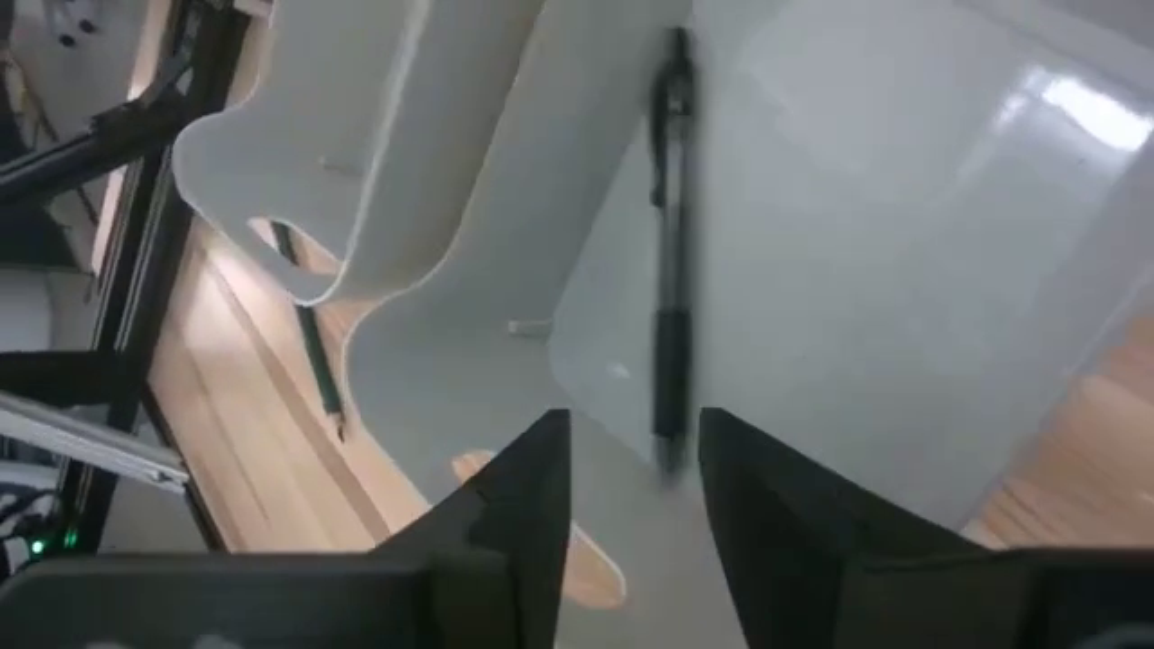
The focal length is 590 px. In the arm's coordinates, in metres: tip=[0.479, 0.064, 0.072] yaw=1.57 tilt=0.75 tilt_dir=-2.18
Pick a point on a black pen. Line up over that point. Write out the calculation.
Black pen: pixel (675, 83)
Where the gripper would land: (775, 403)
Gap right in the picture ≈ -0.027 m
Gap up in the picture ≈ 0.099 m
Picture right, in the arm's axes = (cos(yaw), sin(yaw)) = (cos(1.57), sin(1.57)) = (0.001, 1.000)
Picture up, in the arm's axes = (-sin(yaw), cos(yaw)) = (-1.000, 0.001)
Move = gap right · picture right + gap up · picture up = -0.027 · (0.001, 1.000) + 0.099 · (-1.000, 0.001) = (-0.099, -0.027) m
New position = tip + move = (0.479, 0.064) + (-0.099, -0.027) = (0.380, 0.037) m
Distance to move = √((-0.099)² + (-0.027)²) = 0.103 m
Lined up before the move (within 0.02 m)? 0.103 ≥ 0.02, so no
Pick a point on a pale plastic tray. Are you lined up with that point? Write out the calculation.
Pale plastic tray: pixel (343, 154)
Where the gripper would land: (775, 403)
Gap right in the picture ≈ -0.199 m
Gap up in the picture ≈ 0.109 m
Picture right, in the arm's axes = (cos(yaw), sin(yaw)) = (cos(1.57), sin(1.57)) = (0.001, 1.000)
Picture up, in the arm's axes = (-sin(yaw), cos(yaw)) = (-1.000, 0.001)
Move = gap right · picture right + gap up · picture up = -0.199 · (0.001, 1.000) + 0.109 · (-1.000, 0.001) = (-0.109, -0.199) m
New position = tip + move = (0.479, 0.064) + (-0.109, -0.199) = (0.370, -0.135) m
Distance to move = √((-0.109)² + (-0.199)²) = 0.227 m
Lined up (within 0.02 m)? 0.227 ≥ 0.02, so no
